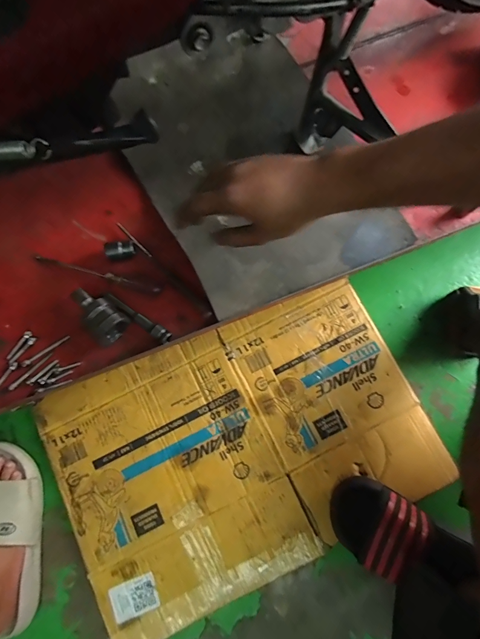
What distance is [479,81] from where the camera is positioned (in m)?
0.511

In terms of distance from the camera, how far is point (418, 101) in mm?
542

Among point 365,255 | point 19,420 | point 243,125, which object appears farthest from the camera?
point 19,420

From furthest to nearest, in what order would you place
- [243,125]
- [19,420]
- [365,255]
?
[19,420] → [243,125] → [365,255]

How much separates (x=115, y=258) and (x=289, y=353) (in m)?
0.324

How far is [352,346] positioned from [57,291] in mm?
483

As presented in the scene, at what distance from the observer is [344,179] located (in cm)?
29.4

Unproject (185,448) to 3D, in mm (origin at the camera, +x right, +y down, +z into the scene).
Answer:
(-92, 218, 571)

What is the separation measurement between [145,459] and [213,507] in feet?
0.444

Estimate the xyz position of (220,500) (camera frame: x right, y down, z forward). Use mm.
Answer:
(-31, 296, 553)

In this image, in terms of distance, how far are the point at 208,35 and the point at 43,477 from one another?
670mm

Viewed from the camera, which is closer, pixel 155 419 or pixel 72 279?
pixel 72 279

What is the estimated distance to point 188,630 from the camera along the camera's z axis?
52.3 centimetres

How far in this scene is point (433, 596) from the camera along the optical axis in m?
0.399

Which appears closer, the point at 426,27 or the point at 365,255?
the point at 365,255

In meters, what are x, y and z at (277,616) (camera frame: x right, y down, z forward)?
(0.059, 0.462, 0.526)

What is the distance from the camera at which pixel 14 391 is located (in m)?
0.462

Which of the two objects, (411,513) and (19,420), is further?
(19,420)

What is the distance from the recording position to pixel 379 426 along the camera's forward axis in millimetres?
567

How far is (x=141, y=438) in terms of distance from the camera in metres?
0.576

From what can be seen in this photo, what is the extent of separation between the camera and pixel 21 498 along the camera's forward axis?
0.540 meters

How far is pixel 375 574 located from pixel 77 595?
0.468m

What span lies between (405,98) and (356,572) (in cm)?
75.9
